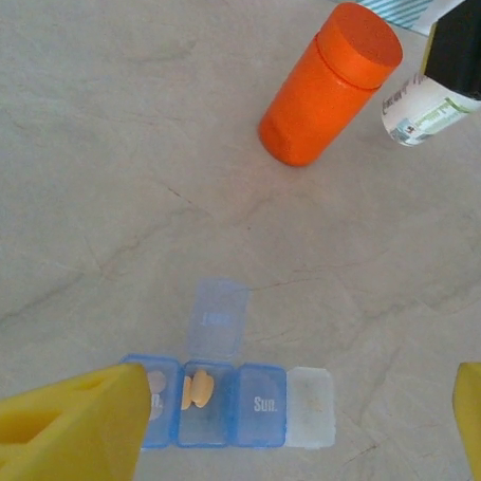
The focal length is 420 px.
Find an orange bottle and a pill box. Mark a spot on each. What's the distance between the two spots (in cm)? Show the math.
Orange bottle: pixel (329, 85), depth ≈ 25.1 cm
Pill box: pixel (257, 407), depth ≈ 20.9 cm
Offset in the image plane ≈ 18.1 cm
Depth offset = 25.1 - 20.9 = 4.2 cm
Distance = √(offset in the image plane² + depth offset²) = √(18.1² + 4.2²) = 18.6 cm
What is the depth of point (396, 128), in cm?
33.9
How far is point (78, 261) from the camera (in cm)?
21.9
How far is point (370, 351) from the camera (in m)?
0.282
